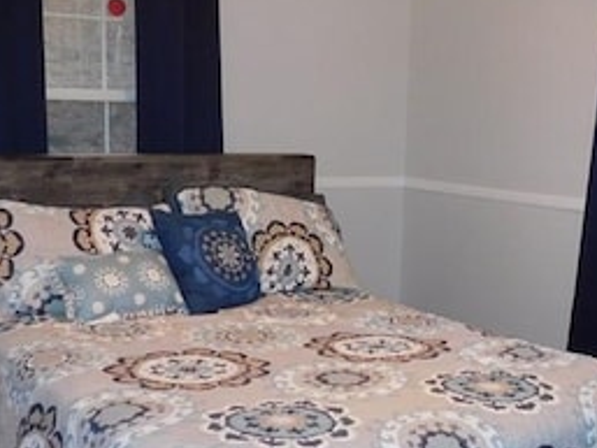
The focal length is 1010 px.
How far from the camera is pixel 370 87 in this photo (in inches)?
189

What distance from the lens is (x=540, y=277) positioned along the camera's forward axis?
4169 mm

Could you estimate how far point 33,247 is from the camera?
11.3ft

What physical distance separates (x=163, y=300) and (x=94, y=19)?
4.37 feet

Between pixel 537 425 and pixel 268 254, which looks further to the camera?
pixel 268 254

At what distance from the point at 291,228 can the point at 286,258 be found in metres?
0.14

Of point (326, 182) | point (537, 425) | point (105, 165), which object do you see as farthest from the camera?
point (326, 182)

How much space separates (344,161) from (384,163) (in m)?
0.22

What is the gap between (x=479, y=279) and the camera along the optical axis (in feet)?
14.8

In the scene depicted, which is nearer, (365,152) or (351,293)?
(351,293)

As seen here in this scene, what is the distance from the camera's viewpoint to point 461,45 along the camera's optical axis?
4.57 meters

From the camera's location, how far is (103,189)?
3933mm

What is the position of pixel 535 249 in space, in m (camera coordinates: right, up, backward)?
(1.00, -0.11, -4.18)

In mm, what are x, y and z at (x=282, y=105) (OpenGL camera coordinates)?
(-63, 520, -4581)

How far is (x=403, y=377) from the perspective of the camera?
8.57 feet

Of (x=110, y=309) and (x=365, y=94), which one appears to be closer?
(x=110, y=309)

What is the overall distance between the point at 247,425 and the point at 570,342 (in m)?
2.03

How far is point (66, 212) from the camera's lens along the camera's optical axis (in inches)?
141

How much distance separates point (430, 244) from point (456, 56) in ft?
2.87

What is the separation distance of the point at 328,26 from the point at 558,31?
1.10 meters

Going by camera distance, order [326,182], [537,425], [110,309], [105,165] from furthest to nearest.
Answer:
[326,182] → [105,165] → [110,309] → [537,425]

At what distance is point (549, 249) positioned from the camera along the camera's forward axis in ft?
13.5

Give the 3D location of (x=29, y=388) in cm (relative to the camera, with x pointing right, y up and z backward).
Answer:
(-69, -43, -268)
